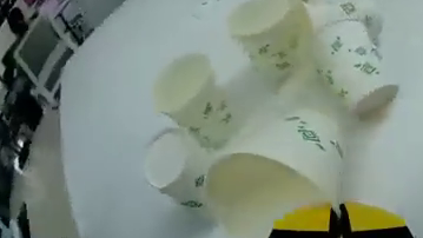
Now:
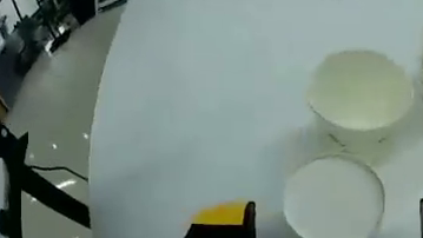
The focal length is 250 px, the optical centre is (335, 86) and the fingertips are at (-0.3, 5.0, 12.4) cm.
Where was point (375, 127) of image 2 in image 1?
[185, 102]
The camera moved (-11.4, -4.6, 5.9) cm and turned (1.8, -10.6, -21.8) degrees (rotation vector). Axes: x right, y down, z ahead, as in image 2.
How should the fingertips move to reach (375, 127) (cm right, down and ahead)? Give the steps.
Same point in image 1: (185, 102)
Lens distortion: too large to triangulate
Depth ≈ 14.8 cm
Right of the camera = (x − centre x) × depth ÷ focal length = (375 − 335) × 14.8 ÷ 250 = 2.4 cm
Down from the camera = (y − centre y) × depth ÷ focal length = (127 − 86) × 14.8 ÷ 250 = 2.4 cm
From the fingertips = (right, down, depth) − fingertips = (2.4, 2.4, 14.8) − (-0.3, 5.0, 12.4) = (2.7, -2.6, 2.4) cm
Between the fingers? no
